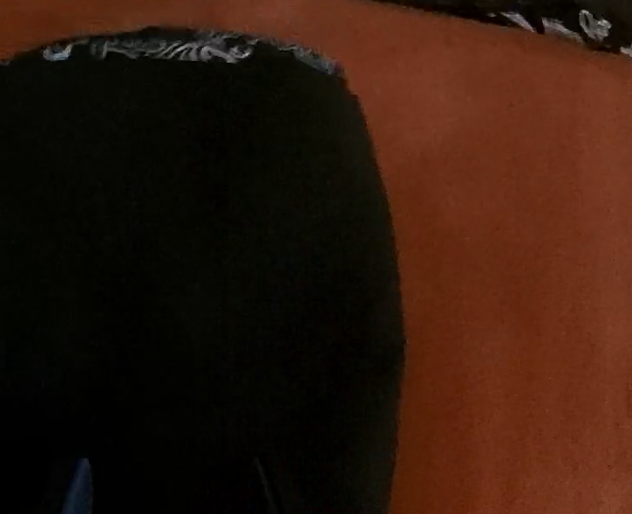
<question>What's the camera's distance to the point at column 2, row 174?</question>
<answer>approximately 19.5 centimeters</answer>
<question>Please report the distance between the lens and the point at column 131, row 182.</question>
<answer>approximately 20.0 centimeters</answer>
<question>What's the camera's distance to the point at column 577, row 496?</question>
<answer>approximately 16.3 centimeters</answer>
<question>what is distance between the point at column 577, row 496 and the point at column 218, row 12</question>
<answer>approximately 35.9 centimeters</answer>
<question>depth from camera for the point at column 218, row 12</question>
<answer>approximately 35.9 centimeters</answer>
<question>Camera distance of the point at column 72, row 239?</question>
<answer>approximately 18.1 centimeters</answer>
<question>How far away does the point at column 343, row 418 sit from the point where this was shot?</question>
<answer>approximately 15.9 centimeters</answer>
